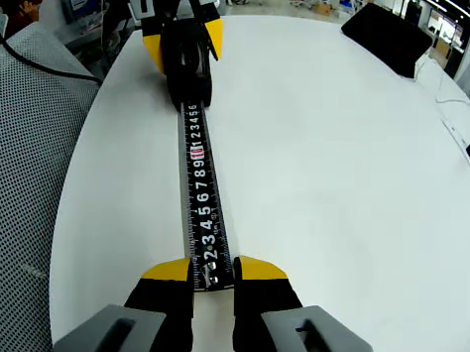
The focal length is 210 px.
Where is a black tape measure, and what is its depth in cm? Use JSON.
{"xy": [208, 250], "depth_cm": 11.9}
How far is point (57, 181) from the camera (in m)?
0.187
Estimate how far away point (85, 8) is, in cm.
158.4
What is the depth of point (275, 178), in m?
0.164
